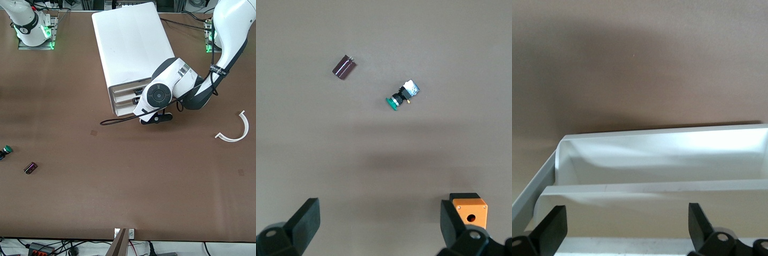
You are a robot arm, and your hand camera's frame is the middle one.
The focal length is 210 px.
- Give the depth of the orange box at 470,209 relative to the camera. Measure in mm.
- It's about 492 millimetres away.
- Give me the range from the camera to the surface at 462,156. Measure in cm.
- It's about 52.9 centimetres away.
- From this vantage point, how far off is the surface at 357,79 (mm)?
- The camera is 508 millimetres from the surface at 357,79.
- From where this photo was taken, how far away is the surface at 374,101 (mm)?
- Approximately 515 millimetres.
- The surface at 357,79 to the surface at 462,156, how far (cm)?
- ~33.2 centimetres
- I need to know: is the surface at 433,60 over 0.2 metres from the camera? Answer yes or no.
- Yes.
